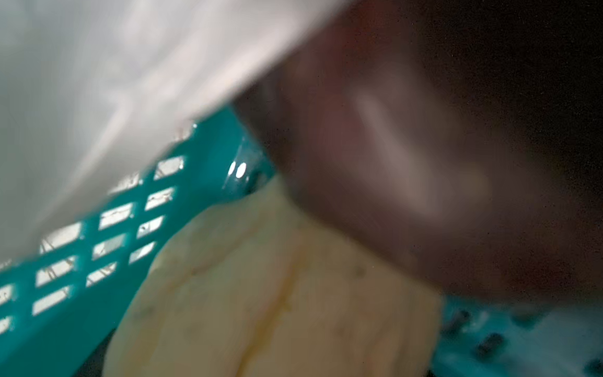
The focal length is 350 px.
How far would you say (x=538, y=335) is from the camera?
0.321 feet

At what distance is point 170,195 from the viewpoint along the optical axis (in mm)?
100

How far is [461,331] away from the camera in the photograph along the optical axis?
104 mm

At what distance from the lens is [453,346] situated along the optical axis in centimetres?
10.6

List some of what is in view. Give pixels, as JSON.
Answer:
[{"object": "pale yellowish fruit", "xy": [261, 360]}]

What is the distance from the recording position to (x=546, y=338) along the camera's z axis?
97 millimetres

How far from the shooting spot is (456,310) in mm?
102

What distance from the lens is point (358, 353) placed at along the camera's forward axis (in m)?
0.063
